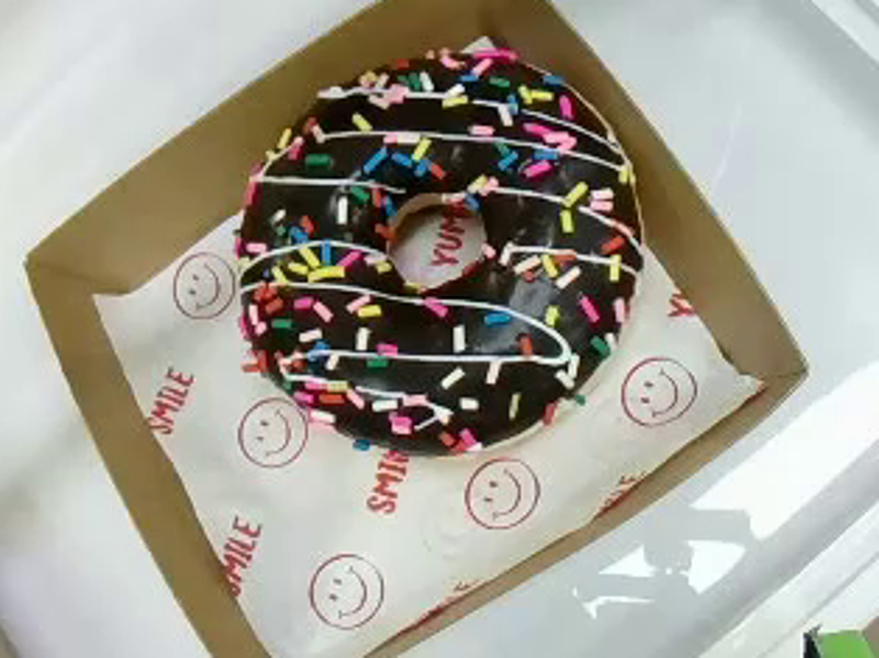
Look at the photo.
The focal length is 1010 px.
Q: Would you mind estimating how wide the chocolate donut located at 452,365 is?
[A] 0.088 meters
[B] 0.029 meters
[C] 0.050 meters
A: [A]
